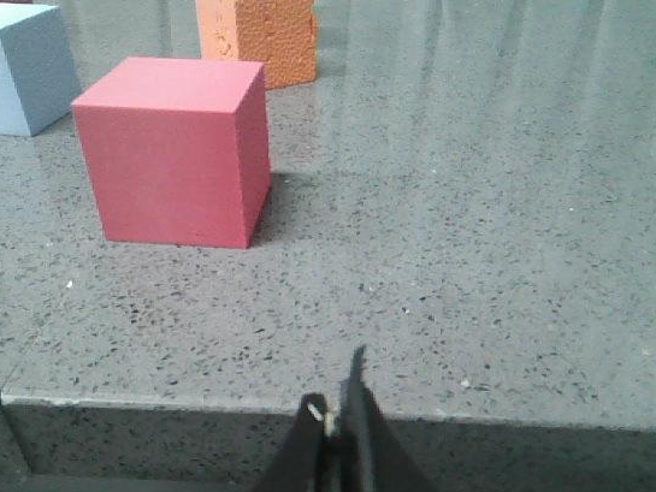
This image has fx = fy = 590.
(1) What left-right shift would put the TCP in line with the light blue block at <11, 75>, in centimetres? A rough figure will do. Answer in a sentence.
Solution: Relative to the jaws, the side-to-side position of the light blue block at <11, 75> is 18 cm left.
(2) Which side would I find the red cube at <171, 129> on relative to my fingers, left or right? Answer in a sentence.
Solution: With respect to the fingers, the red cube at <171, 129> is located on the left.
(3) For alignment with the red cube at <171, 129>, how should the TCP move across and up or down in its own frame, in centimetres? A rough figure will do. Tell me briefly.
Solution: Shift 6 cm left and 4 cm up.
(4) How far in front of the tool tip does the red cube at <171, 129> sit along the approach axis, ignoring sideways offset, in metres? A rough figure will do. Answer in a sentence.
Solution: Measured along the approach axis, the fingertips are short of the red cube at <171, 129> by 0.13 m.
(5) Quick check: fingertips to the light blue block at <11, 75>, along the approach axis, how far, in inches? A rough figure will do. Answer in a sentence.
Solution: The fingertips would come level with the light blue block at <11, 75> after a forward move of 10 in.
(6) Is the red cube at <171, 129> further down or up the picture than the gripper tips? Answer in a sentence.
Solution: The red cube at <171, 129> is further up in the picture.
